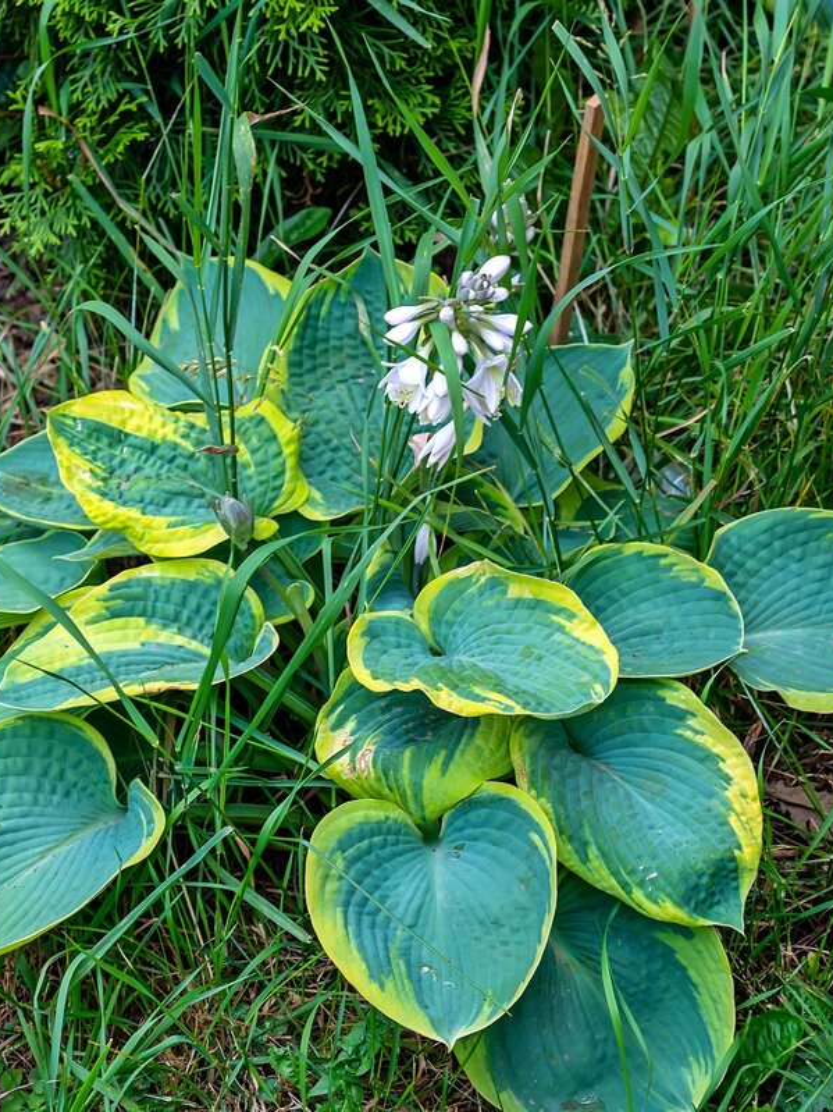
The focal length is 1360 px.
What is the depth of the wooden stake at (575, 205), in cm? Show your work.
Edges: (596, 95), (557, 345)
True span ~ 40.6 cm
Span in the image = sqrt((596 - 557)**2 + (345 - 95)**2) = 253 px
Depth = focal length * true span / span in the image = 1360 * 40.6 / 253 = 218.2 cm
